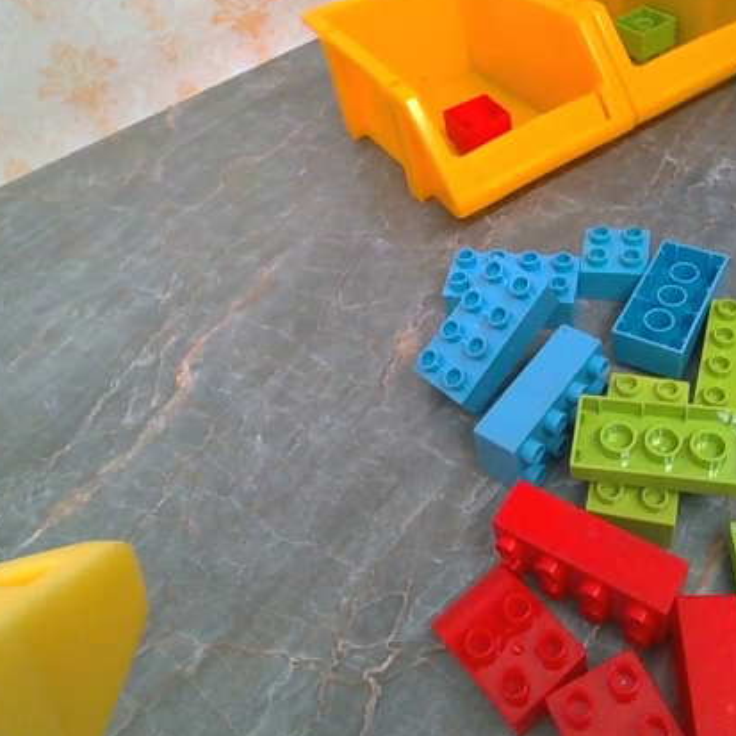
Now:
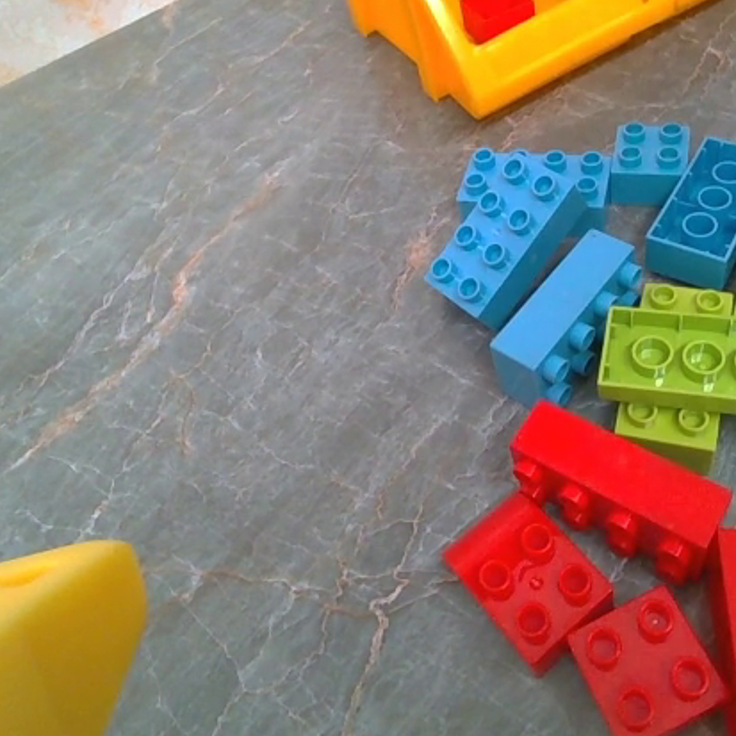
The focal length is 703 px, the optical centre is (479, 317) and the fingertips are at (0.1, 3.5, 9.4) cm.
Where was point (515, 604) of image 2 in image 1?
[498, 669]
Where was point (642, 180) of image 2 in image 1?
[608, 278]
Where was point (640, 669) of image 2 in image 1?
[611, 726]
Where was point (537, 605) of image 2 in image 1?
[518, 669]
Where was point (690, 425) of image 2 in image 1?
[652, 502]
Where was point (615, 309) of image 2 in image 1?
[585, 397]
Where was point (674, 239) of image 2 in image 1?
[636, 333]
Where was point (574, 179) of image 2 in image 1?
[547, 278]
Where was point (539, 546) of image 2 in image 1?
[518, 614]
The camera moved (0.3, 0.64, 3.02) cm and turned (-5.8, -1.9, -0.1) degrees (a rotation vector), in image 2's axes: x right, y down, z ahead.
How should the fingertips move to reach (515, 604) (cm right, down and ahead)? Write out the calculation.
Match in image 1: (498, 669)
Lens distortion: small, but the parallax is too slight for a reliable depth
Depth ≈ 19.9 cm
Right of the camera = (x - centre x) × depth / focal length = (515 - 479) × 19.9 / 703 = 1.0 cm
Down from the camera = (y - centre y) × depth / focal length = (604 - 317) × 19.9 / 703 = 8.1 cm
From the fingertips = (right, down, depth) - fingertips = (1.0, 8.1, 19.9) - (0.1, 3.5, 9.4) = (0.9, 4.6, 10.5) cm
Between the fingers? no
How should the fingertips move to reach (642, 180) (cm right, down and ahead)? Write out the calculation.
Match in image 1: (608, 278)
Lens distortion: small
Corrected for the turn = (608, 278) rotated by (5.8, 1.9, 0.1) degrees = (634, 206)
Parallax in y = 206 - 180 = 26 px
Pixels from centre = 206 - 317 = -111 px
Depth = (focal length × move down - pixels from centre × move ahead) / parallax = (703 × 0.64 - (-111) × 3.02) / 26 = (449.92 - (-335.22)) / 26 = 785.14 / 26 = 30.2 cm
Right of the camera = (x - centre x) × depth / focal length = (642 - 479) × 30.2 / 703 = 7.0 cm
Down from the camera = (y - centre y) × depth / focal length = (180 - 317) × 30.2 / 703 = -5.9 cm
From the fingertips = (right, down, depth) - fingertips = (7.0, -5.9, 30.2) - (0.1, 3.5, 9.4) = (6.9, -9.4, 20.8) cm
Between the fingers? no
